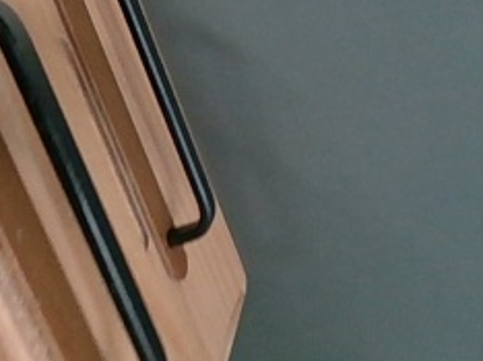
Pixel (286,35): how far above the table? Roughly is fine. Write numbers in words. Zero inches
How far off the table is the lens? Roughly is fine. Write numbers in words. Twenty inches
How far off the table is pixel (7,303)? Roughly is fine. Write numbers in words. Twelve inches
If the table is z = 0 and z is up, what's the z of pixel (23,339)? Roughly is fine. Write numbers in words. Twelve inches
